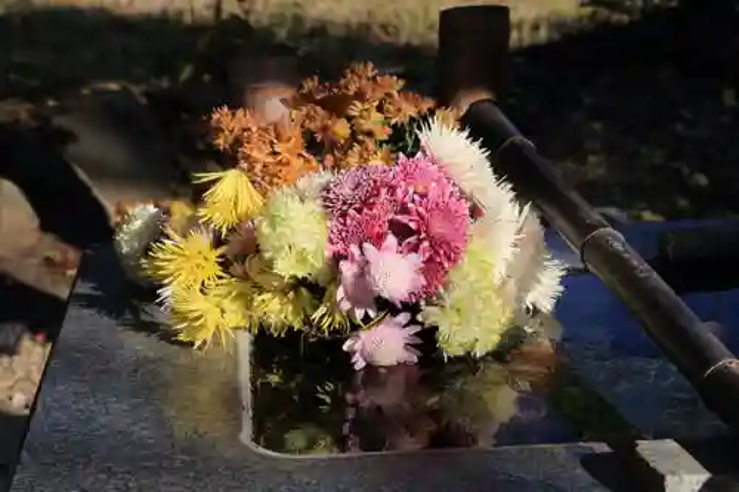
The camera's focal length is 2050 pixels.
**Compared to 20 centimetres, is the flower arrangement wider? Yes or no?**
yes

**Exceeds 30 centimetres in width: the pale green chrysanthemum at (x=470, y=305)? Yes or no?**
no

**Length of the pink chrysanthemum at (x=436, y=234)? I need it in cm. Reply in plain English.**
End to end, the pink chrysanthemum at (x=436, y=234) spans about 12 centimetres.

